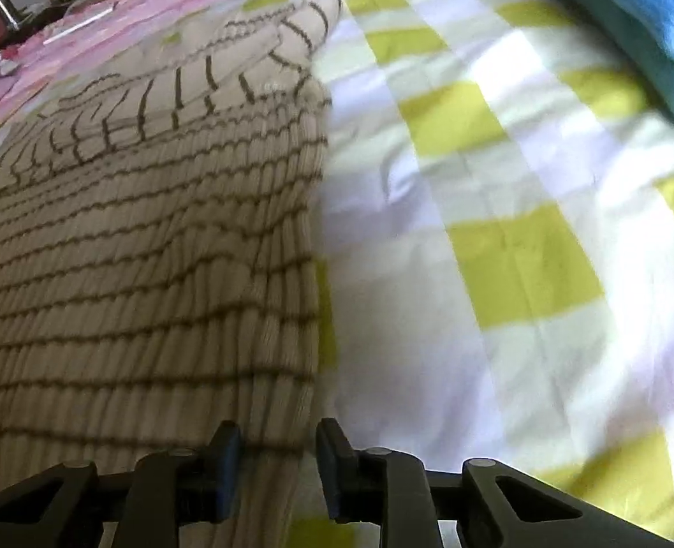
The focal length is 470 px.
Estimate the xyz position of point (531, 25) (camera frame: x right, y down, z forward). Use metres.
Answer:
(0.153, -0.192, 0.308)

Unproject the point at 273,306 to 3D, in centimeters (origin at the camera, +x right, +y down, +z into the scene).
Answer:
(-2.5, 1.3, 18.9)

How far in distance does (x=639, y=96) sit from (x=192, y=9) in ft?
2.088

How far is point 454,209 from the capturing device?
21.8cm

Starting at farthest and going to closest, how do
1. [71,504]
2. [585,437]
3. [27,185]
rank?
1. [27,185]
2. [585,437]
3. [71,504]

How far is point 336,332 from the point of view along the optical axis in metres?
0.191

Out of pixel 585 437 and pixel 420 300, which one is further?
pixel 420 300

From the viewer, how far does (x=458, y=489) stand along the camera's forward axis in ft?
0.278

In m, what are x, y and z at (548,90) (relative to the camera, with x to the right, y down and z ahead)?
(0.133, -0.115, 0.261)

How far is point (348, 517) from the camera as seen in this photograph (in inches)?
3.52

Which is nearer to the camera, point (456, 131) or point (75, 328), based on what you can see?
point (75, 328)

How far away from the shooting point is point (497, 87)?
0.272m

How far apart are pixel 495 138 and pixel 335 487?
21.3 cm

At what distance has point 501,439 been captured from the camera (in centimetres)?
14.7

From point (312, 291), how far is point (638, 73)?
0.270m

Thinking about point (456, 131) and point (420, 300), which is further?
point (456, 131)

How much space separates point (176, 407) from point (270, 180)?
13.2 cm

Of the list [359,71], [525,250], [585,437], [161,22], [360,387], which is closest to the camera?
[585,437]

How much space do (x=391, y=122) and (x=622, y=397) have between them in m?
0.195

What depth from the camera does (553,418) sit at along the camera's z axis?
14.7 centimetres

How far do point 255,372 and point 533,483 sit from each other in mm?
118

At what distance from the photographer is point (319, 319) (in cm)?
19.0

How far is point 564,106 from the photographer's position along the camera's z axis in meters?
0.248
